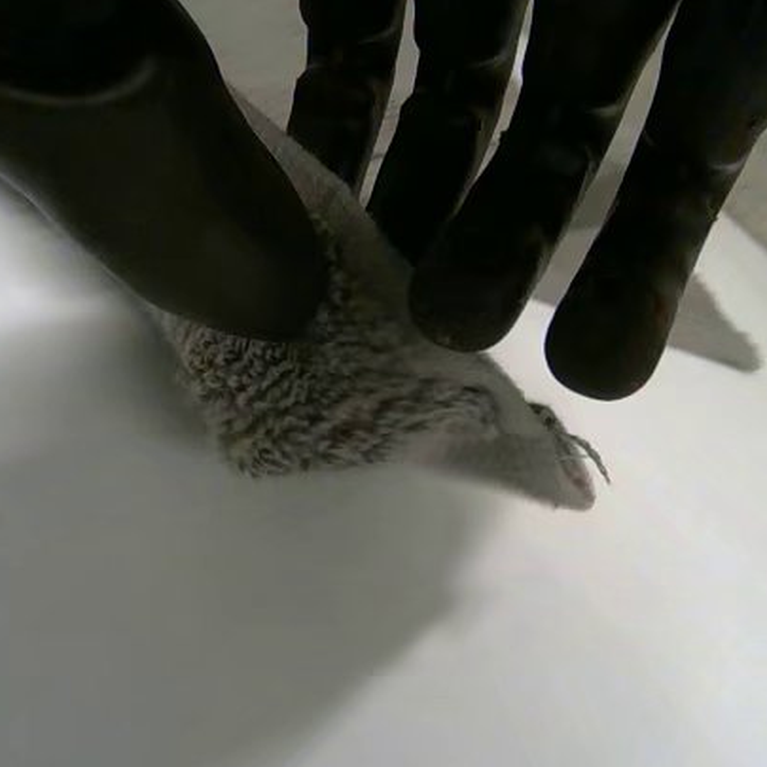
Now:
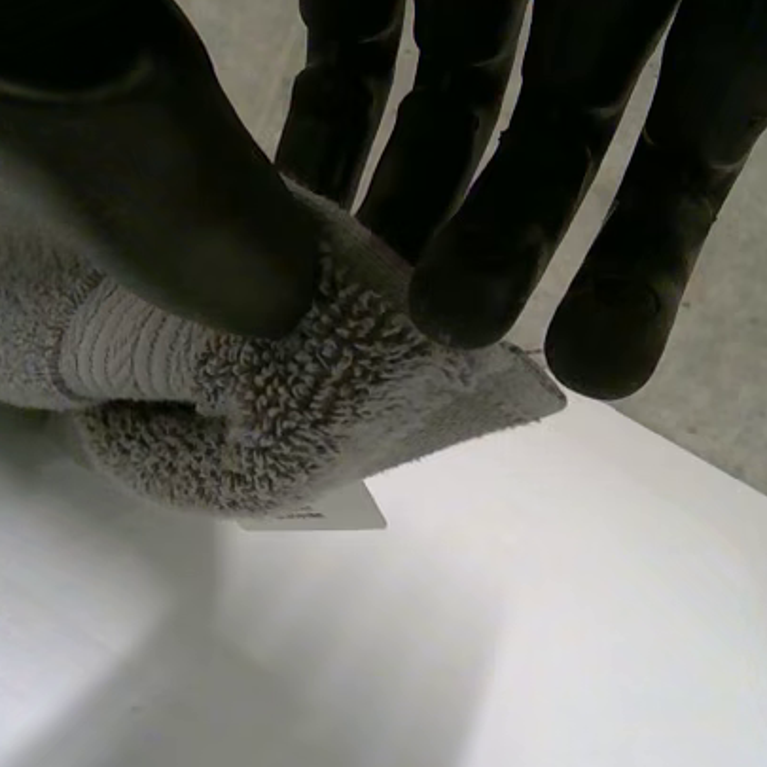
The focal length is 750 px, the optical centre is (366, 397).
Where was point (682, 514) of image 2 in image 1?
out of view
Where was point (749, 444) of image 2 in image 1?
out of view
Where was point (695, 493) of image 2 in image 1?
out of view
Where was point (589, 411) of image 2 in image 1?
out of view
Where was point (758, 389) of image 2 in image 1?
out of view
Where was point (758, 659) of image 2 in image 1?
out of view
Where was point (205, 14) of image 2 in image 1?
out of view
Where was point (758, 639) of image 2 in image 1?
out of view
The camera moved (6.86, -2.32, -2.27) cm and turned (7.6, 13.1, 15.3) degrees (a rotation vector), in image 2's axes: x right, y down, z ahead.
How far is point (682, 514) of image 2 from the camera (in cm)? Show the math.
Same point in image 1: out of view, so can't triangulate
Estimated depth ~ 51.7 cm
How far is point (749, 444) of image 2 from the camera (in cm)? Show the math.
Same point in image 1: out of view, so can't triangulate
Estimated depth ~ 65.1 cm
